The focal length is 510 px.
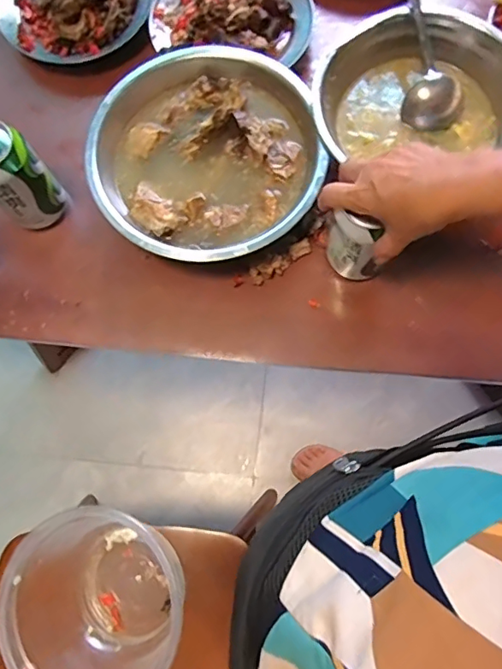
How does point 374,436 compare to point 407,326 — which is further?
point 374,436

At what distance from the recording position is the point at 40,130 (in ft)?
2.04

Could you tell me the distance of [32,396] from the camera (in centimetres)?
130.3

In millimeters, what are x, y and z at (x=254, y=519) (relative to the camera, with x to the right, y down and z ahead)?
(8, 395, 1089)

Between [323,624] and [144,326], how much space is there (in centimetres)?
37.0

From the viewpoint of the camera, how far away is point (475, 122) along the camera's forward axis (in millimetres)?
566

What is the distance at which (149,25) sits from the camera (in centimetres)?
62.7

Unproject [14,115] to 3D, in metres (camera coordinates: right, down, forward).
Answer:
(-0.279, -0.259, 0.622)

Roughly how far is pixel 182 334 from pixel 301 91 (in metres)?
0.29

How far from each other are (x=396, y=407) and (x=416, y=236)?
90.3 centimetres

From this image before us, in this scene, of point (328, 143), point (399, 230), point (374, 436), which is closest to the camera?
point (399, 230)

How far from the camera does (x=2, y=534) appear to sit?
4.074 ft

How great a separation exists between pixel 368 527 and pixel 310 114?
43.0 cm

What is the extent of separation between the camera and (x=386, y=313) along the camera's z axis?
0.54 meters

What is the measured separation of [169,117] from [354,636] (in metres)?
0.53

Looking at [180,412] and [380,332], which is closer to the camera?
[380,332]

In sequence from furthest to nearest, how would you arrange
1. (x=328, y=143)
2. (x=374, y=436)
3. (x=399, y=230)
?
(x=374, y=436) > (x=328, y=143) > (x=399, y=230)

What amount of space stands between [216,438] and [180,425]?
9.6cm

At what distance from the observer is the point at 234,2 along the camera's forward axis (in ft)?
2.04

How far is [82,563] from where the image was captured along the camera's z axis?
384 mm

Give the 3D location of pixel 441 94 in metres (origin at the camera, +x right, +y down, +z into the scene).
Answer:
(0.209, -0.263, 0.558)

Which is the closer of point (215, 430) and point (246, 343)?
point (246, 343)

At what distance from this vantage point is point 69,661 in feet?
1.11
